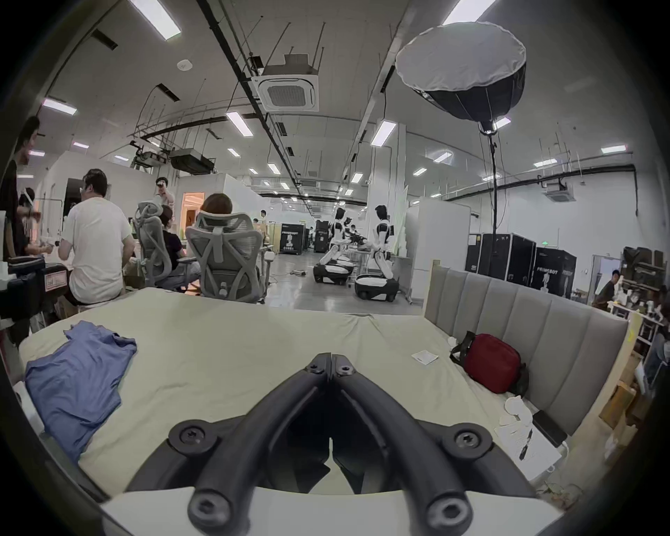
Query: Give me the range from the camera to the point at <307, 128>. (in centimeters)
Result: It's 583.9 centimeters away.
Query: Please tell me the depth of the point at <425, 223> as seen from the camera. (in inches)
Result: Roughly 117.1 inches.
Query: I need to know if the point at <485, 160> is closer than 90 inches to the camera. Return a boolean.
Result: false
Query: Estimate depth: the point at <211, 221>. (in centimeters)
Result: The camera is 102.2 centimeters from the point at <211, 221>.
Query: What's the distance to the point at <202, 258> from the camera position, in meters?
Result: Around 1.123 meters.
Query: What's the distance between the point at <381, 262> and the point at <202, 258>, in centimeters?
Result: Roughly 261.8 centimeters in a straight line.
